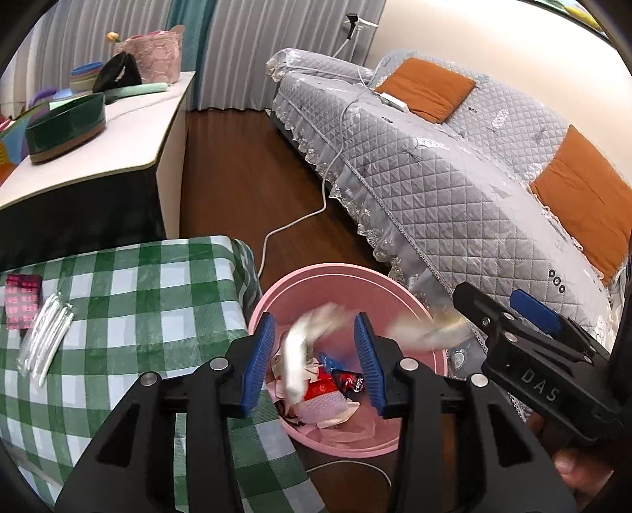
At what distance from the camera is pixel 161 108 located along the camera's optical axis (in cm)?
30.4

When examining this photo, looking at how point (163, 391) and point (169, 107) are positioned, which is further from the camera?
point (169, 107)

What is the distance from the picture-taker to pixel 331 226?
86.3 centimetres

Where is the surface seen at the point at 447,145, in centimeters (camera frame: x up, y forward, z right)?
(32.5, 57.8, 38.3)

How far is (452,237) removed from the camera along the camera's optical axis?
463 mm

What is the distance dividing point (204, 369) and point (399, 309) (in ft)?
1.034

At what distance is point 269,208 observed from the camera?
85.0cm

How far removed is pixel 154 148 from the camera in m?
0.195

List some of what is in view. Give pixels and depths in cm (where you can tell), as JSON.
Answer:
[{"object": "green-checked table", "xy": [119, 300], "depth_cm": 17.6}, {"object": "white sideboard", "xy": [99, 142]}, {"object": "pink bin", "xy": [316, 280], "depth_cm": 33.0}, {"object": "grey quilted sofa", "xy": [454, 190], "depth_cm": 43.8}, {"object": "pack", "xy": [427, 330]}, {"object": "pink packet", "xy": [22, 300]}]

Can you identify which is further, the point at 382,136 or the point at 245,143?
the point at 245,143

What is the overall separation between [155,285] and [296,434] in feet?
0.634

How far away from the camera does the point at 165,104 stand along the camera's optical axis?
325 mm

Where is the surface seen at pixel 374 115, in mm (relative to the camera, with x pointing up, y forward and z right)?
(421, 619, 173)

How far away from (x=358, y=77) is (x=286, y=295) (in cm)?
167.6

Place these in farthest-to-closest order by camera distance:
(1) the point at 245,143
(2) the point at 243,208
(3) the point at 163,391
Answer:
1. (1) the point at 245,143
2. (2) the point at 243,208
3. (3) the point at 163,391

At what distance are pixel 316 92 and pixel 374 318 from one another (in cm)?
93.8

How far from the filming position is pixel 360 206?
741 mm

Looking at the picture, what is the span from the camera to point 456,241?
1.493ft
